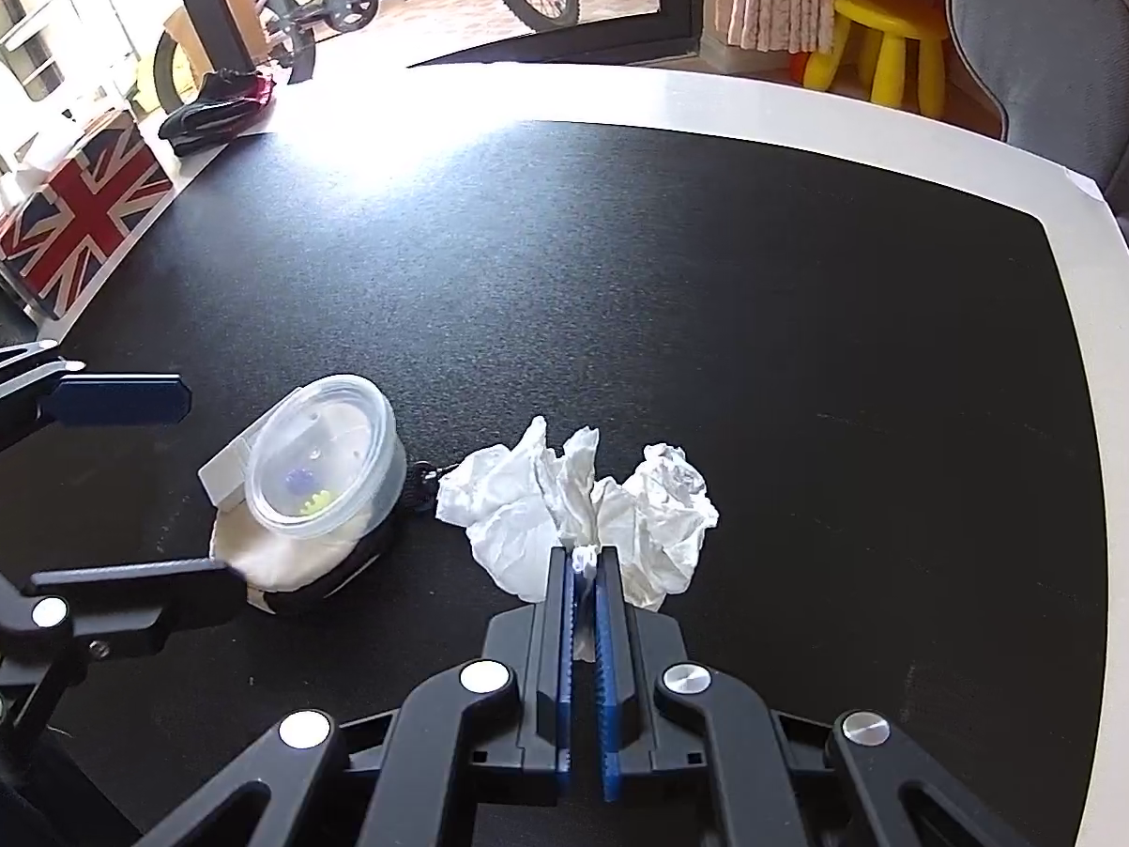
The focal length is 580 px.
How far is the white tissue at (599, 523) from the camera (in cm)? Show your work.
Physical size: about 7.0 cm
Opposite edges: (440, 488), (701, 546)
Apparent size = sqrt((701 - 440)^2 + (546 - 488)^2) = 267 px
Distance from the camera = focal length * physical size / apparent size = 580 * 7.0 / 267 = 15.2 cm
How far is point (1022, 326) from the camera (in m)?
0.21
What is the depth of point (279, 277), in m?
0.29
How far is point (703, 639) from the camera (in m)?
0.17
